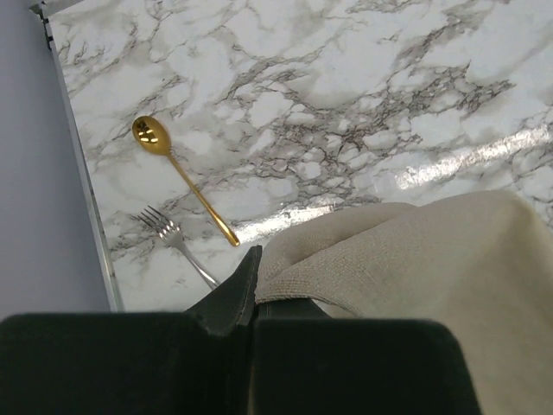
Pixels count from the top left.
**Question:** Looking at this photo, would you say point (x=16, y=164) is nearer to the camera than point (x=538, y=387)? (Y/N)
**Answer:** N

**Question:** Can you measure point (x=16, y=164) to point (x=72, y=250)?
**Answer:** 12.5cm

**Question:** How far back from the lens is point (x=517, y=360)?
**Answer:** 32.5cm

